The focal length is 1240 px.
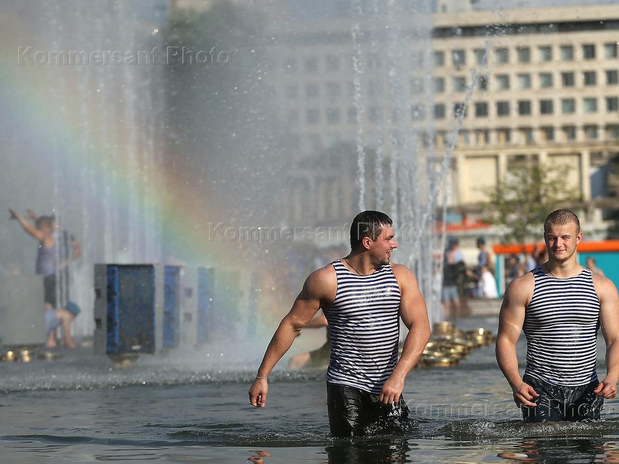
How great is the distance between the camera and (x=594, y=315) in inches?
252

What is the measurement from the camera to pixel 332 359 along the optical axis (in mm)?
6437

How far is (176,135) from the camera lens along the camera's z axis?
25468 millimetres

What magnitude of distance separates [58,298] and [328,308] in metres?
11.5

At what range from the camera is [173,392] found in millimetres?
10975

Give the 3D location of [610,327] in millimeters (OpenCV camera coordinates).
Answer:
(1560, 495, 6394)

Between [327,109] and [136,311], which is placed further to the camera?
[327,109]

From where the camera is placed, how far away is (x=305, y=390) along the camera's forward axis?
35.3 ft

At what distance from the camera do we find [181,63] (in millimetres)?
23638

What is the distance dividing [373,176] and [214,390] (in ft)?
113

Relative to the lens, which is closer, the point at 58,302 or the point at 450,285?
the point at 58,302

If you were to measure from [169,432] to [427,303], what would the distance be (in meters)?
13.1

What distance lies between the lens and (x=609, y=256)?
33.2 m

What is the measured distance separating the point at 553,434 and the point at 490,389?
3790 millimetres

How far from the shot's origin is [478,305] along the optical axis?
2600 cm

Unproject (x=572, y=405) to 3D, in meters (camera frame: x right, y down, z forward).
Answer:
(1.37, 0.91, 6.47)

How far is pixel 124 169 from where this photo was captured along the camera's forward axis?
27538 millimetres

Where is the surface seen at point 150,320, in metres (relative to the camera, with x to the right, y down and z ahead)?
(-1.71, 0.94, 13.26)

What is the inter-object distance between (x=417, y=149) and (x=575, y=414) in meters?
17.1

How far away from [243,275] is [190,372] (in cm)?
456

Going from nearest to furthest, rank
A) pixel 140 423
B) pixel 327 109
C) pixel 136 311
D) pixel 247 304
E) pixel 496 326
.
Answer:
pixel 140 423 → pixel 136 311 → pixel 247 304 → pixel 496 326 → pixel 327 109

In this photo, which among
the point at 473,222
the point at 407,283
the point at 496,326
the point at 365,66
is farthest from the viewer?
the point at 473,222

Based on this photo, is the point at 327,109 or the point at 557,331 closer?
the point at 557,331
